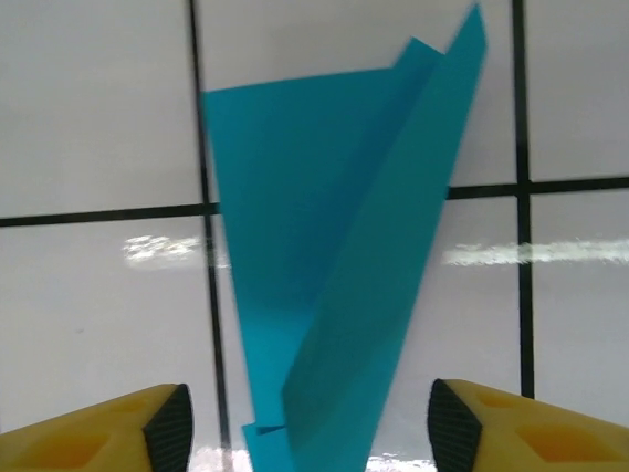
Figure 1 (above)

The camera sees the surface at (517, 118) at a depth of 13 cm.
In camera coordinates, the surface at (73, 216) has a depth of 16 cm.
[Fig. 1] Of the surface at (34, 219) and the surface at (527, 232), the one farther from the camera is the surface at (34, 219).
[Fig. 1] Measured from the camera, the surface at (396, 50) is 13 cm away.
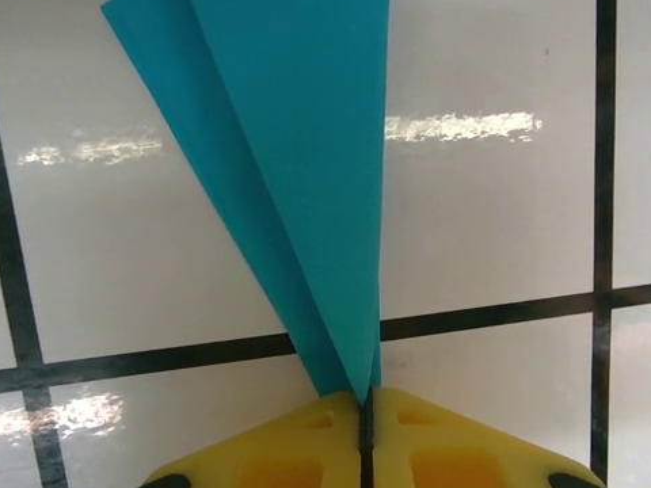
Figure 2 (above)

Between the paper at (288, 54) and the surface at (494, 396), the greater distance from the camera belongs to the surface at (494, 396).
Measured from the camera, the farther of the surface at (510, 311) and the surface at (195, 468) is the surface at (510, 311).
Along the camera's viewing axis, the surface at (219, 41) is 8 cm out.
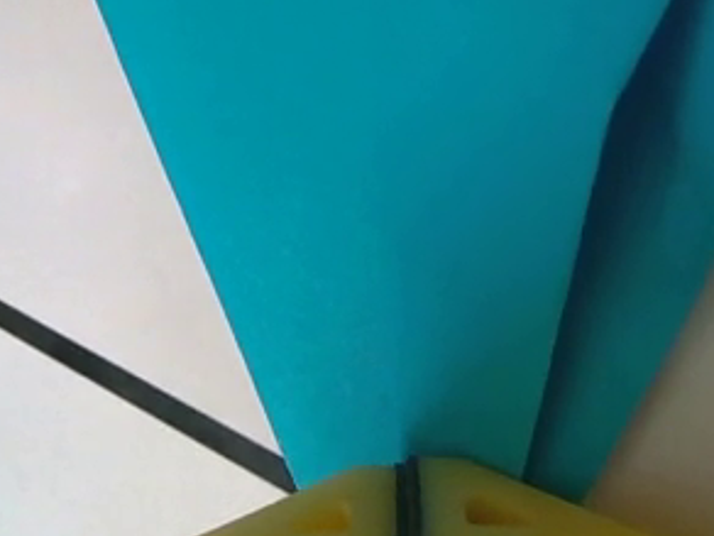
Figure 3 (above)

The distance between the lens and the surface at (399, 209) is 9 cm.
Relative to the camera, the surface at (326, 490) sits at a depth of 9 cm.
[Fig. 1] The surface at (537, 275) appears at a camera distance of 13 cm.
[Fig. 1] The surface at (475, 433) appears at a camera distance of 7 cm.
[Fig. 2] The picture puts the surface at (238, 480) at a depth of 7 cm.
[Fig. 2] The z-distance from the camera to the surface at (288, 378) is 9 cm.
